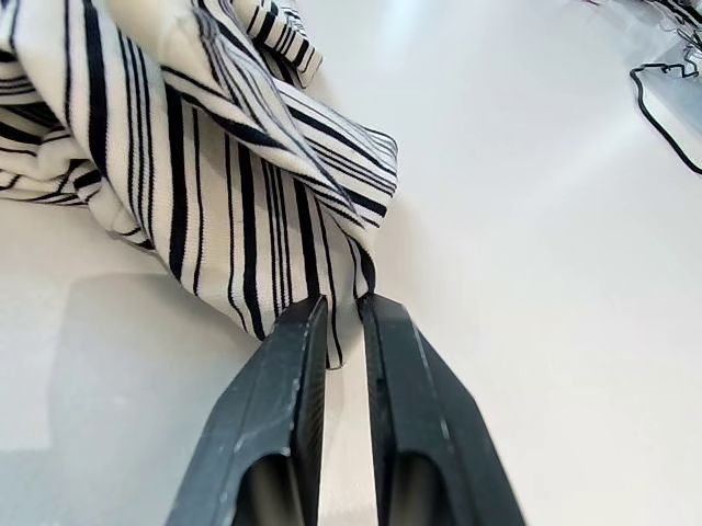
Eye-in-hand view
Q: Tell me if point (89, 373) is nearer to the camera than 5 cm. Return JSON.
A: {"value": false}
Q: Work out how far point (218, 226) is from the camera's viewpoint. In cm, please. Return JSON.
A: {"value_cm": 10.2}
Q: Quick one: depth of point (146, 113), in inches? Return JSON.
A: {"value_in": 3.6}
